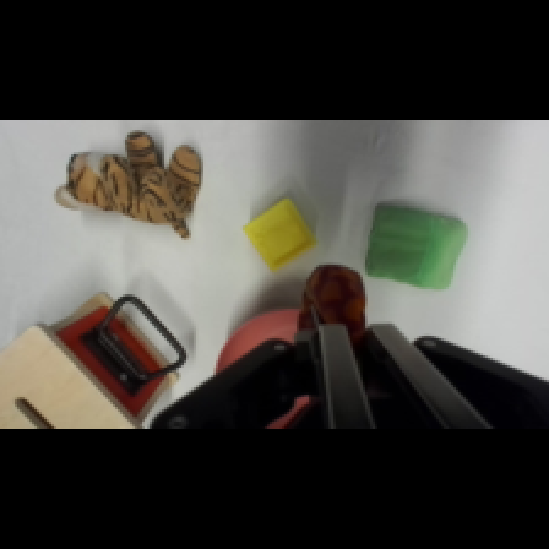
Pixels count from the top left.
The depth of the point at (307, 145) is 32.3 centimetres.
The distance separating the yellow block at (280, 231) and the green block at (417, 246) is roughly 14.0 centimetres.
The camera sees the green block at (417, 246) at a depth of 30.0 centimetres.
A straight line from the point at (45, 336) to the point at (118, 324) would be 9.4 centimetres long.
Comparing the point at (148, 300) and the point at (131, 133), the smaller distance from the camera belongs to the point at (131, 133).
The point at (216, 234) appears at a camera distance of 35.0 centimetres.
Seen from the camera, the yellow block at (280, 231) lies at a depth of 29.9 centimetres.
